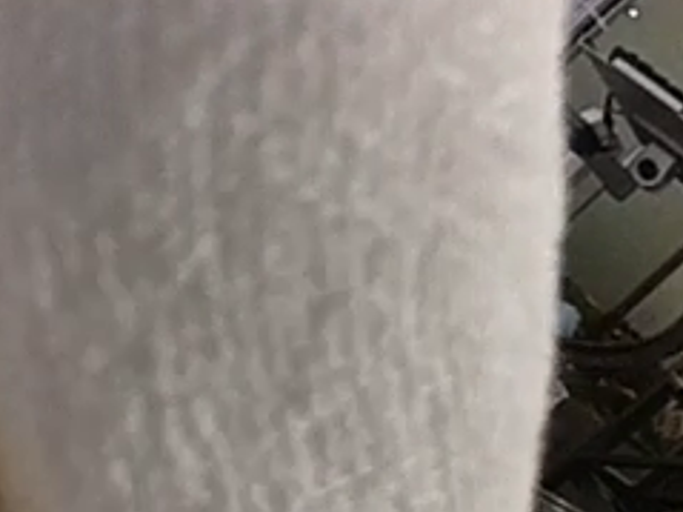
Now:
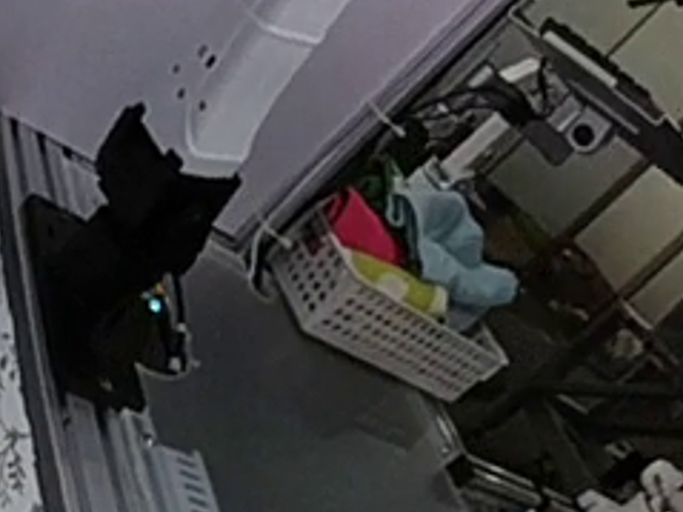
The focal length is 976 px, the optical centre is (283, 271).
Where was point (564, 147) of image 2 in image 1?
[628, 182]
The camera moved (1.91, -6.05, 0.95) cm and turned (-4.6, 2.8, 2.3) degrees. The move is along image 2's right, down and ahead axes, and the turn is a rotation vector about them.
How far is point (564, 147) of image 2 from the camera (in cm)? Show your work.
In image 1: (628, 182)
Lens distortion: too large to triangulate
Estimated depth ≈ 101.9 cm
